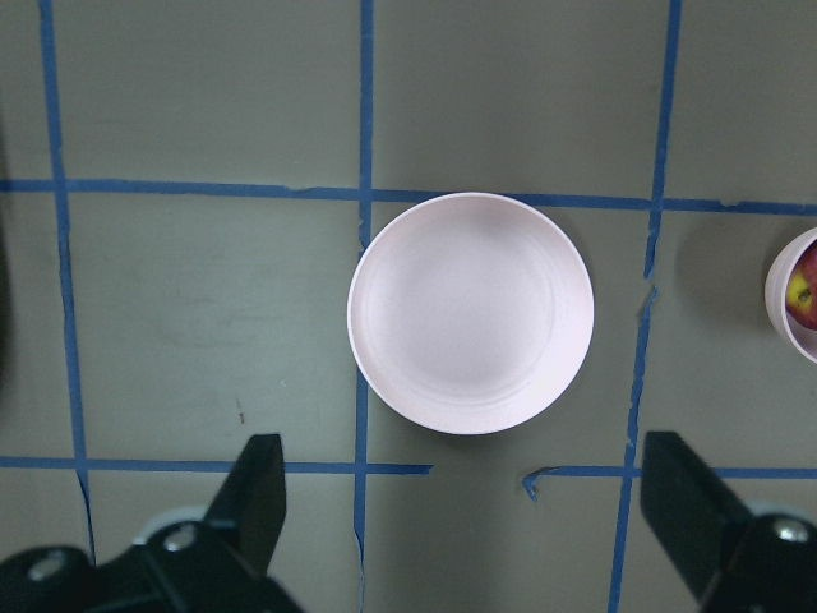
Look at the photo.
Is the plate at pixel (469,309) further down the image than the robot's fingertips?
No
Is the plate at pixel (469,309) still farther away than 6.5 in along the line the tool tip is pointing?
Yes
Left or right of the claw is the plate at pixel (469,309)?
Right
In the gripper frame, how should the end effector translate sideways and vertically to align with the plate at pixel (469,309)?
0.9 in to the right and 1.4 in down
